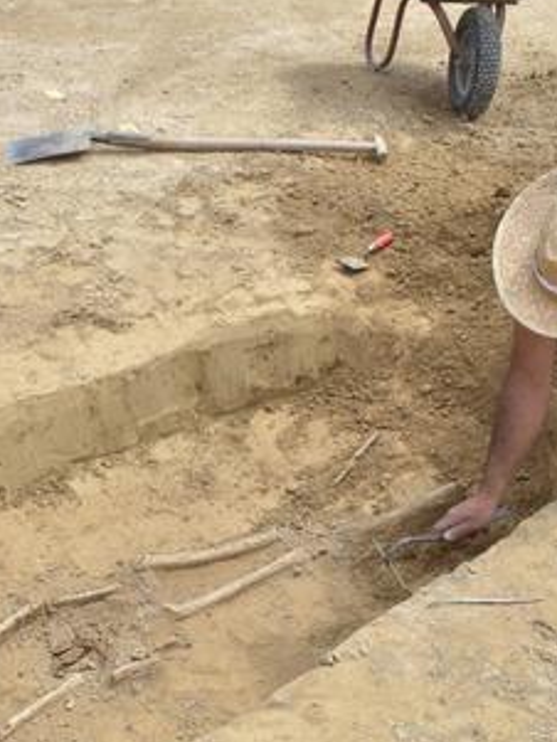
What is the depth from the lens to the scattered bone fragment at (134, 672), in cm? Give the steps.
Edge pixels: (107, 679), (160, 660)
Real size across the line of sight ≈ 19.8 cm
Size in the image = sqrt((160 - 107)^2 + (679 - 660)^2) = 56 px
Focal length ≈ 1110 px
Depth = focal length * real size / size in the image = 1110 * 19.8 / 56 = 392.5 cm
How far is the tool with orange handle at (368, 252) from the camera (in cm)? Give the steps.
Edge pixels: (337, 268), (395, 234)
Real size across the line of sight ≈ 32.8 cm
Size in the image = sqrt((395 - 337)^2 + (268 - 234)^2) = 67 px
Depth = focal length * real size / size in the image = 1110 * 32.8 / 67 = 543.4 cm
